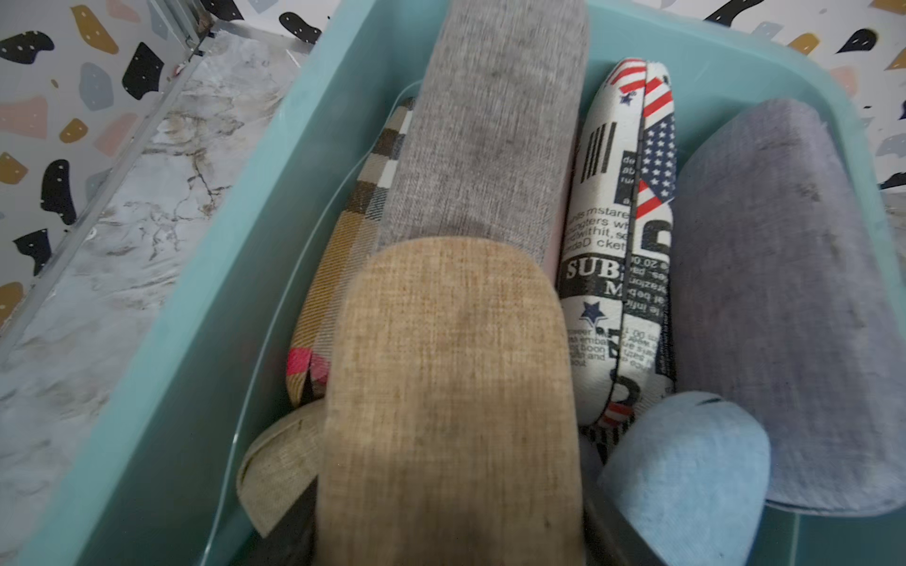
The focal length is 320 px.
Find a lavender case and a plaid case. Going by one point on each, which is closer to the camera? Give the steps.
Lavender case: pixel (774, 293), depth ≈ 10.8 cm
Plaid case: pixel (343, 245), depth ≈ 13.2 cm
Compare the depths: 10.8 < 13.2
Closer to the camera: lavender case
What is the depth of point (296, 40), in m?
0.369
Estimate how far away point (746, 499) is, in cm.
8.6
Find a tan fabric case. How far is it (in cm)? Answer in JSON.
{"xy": [450, 368], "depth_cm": 7.2}
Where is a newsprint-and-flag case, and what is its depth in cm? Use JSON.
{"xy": [617, 245], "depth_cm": 11.7}
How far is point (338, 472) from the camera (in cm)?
6.7
